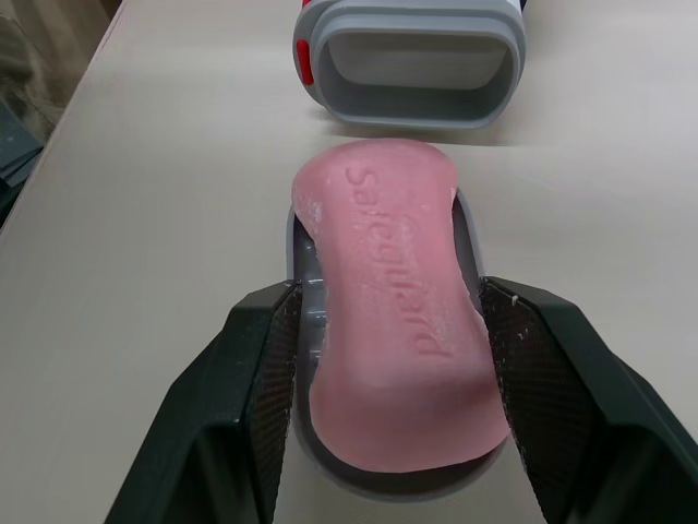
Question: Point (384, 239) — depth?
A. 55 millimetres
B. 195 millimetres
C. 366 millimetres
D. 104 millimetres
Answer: D

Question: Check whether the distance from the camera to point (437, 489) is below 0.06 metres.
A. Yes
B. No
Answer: B

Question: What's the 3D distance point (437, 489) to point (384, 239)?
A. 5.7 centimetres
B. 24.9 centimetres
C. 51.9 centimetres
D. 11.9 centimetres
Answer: A

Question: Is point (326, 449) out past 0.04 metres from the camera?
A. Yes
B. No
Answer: A

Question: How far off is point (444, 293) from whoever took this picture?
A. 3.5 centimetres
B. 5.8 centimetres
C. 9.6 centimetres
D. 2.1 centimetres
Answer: C

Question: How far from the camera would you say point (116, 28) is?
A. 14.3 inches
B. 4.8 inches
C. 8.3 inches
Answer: C

